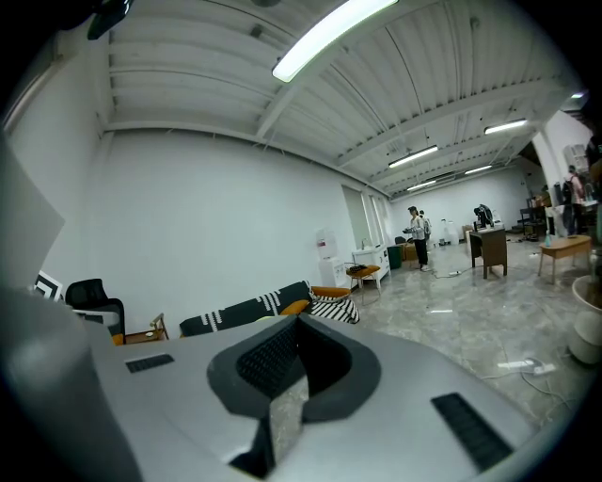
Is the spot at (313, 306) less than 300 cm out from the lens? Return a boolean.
True
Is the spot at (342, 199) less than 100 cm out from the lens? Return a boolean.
False
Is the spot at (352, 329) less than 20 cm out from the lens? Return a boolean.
True
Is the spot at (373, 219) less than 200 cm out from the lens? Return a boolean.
False
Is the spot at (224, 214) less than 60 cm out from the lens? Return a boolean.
False
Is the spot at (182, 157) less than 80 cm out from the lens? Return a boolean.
False
